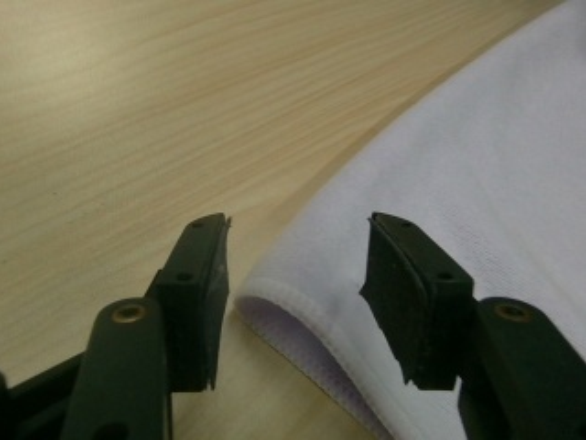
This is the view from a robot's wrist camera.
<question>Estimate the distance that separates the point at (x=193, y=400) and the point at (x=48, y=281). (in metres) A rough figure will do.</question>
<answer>0.06 m</answer>
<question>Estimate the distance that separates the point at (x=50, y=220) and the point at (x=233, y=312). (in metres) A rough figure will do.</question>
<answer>0.07 m</answer>
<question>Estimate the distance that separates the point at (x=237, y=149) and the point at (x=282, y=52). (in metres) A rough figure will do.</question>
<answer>0.08 m</answer>
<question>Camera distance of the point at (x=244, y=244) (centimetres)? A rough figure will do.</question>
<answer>15 cm</answer>
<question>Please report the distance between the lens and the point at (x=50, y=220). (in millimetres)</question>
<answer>135 mm</answer>
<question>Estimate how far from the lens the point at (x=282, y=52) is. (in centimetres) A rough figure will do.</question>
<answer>22 cm</answer>
